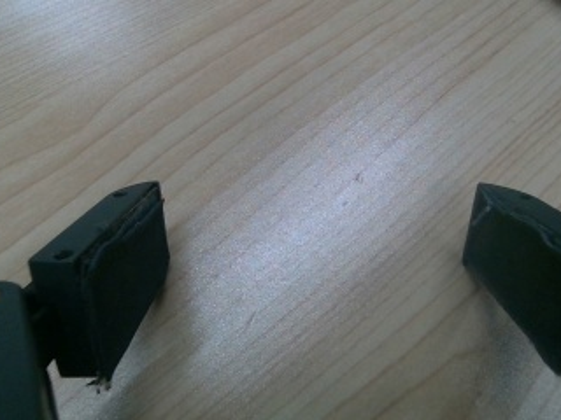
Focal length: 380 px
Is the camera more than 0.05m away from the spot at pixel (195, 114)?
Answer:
yes
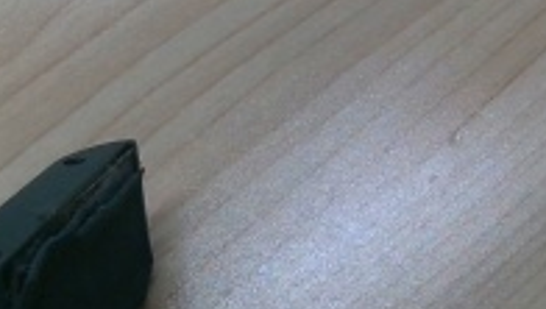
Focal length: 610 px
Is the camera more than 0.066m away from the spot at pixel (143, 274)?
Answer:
yes
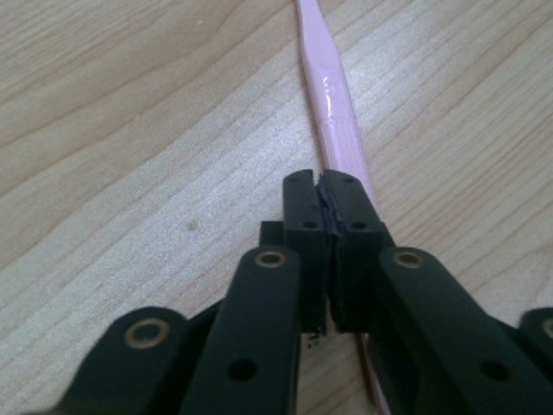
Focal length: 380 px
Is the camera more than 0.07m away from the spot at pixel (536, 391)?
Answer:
no
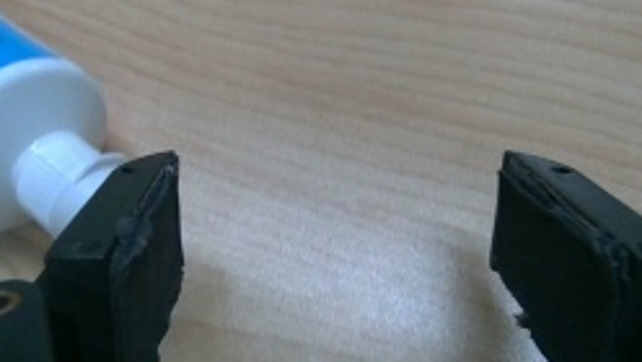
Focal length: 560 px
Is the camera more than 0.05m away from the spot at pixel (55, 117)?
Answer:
yes
